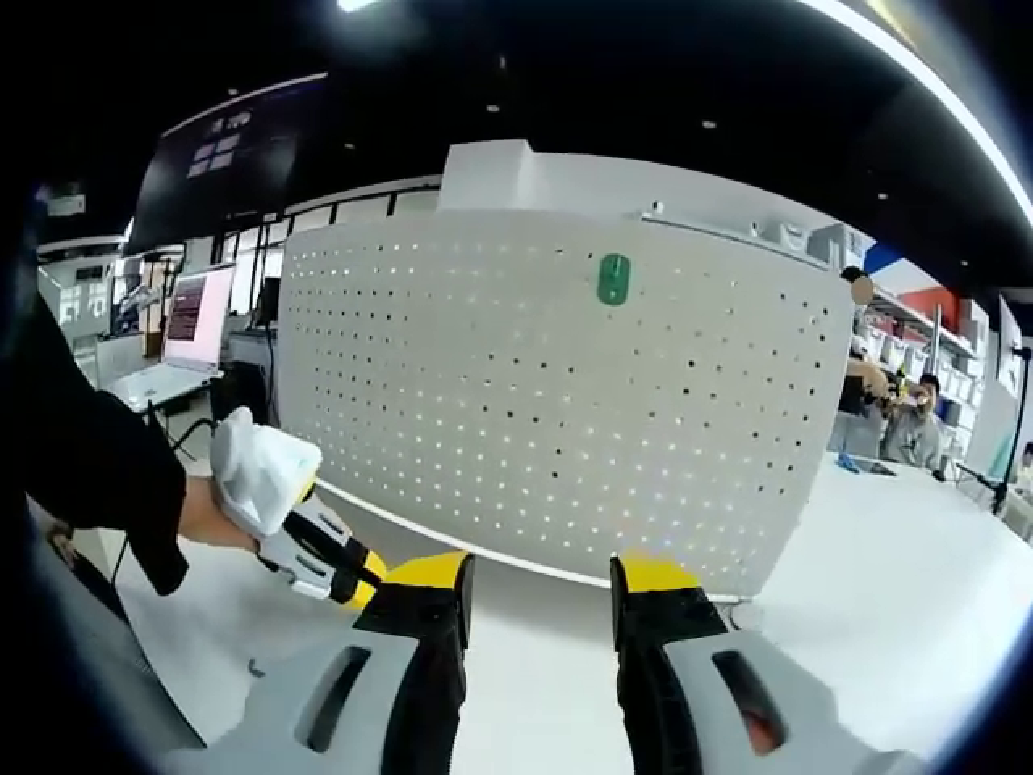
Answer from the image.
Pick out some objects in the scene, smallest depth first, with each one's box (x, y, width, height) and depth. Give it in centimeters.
green oval object: [597, 253, 34, 52], 27.0 cm
white pegboard: [278, 212, 574, 384], 30.8 cm

